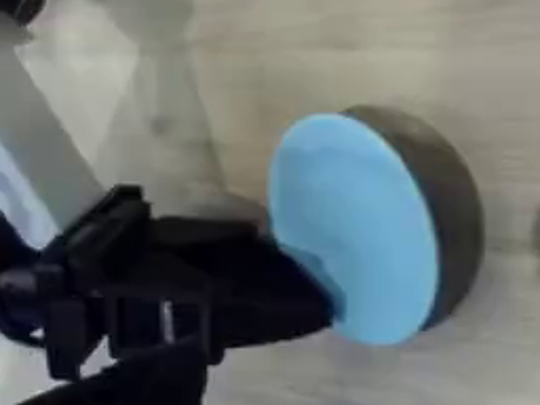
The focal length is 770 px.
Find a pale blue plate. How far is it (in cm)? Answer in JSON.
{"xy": [351, 214], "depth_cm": 36.2}
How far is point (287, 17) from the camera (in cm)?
38.2
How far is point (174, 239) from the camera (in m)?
0.386
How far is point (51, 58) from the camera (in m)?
0.474
